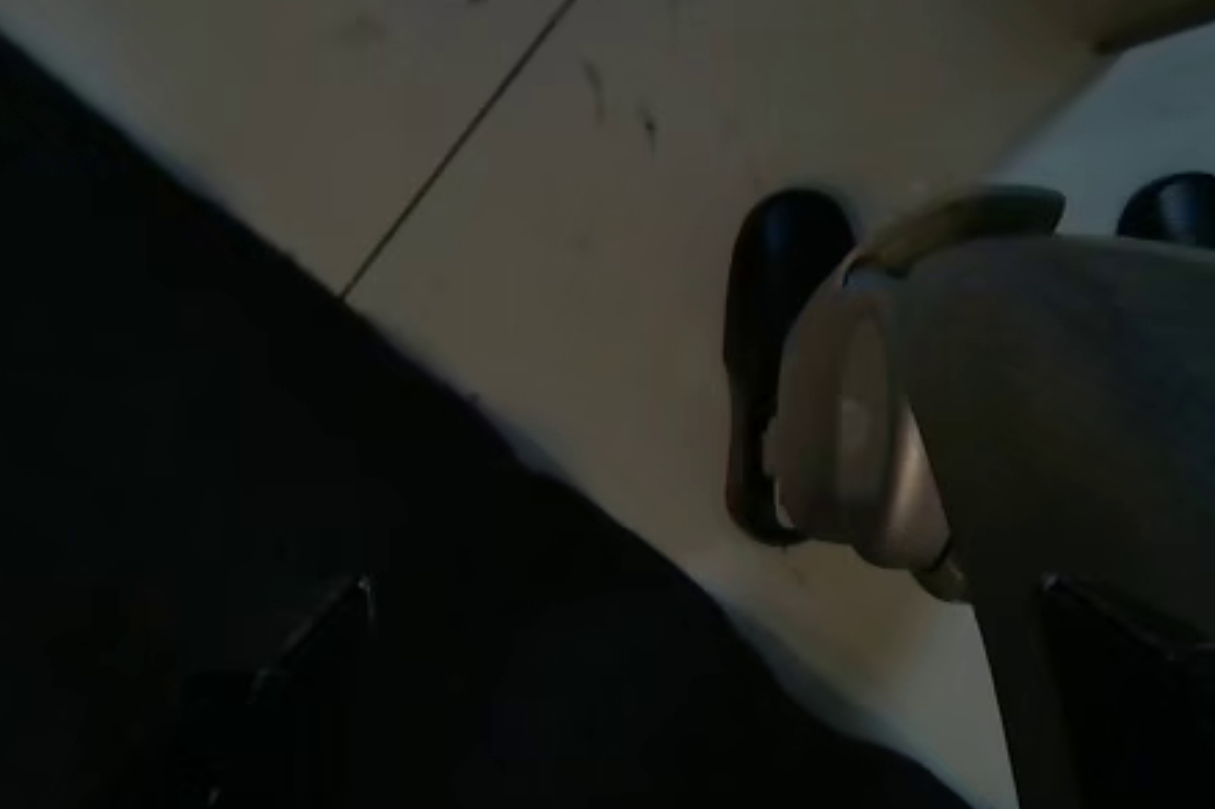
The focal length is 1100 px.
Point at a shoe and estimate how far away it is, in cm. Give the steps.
Pixel: (796, 236)
Edge pixels: (743, 531), (804, 192)
Size in the image = sqrt((804 - 743)**2 + (531 - 192)**2) = 344 px
True size ~ 19.6 cm
Depth = focal length * true size / size in the image = 1100 * 19.6 / 344 = 62.7 cm
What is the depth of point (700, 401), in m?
0.65
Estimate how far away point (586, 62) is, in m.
0.61
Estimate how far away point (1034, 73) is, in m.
0.61
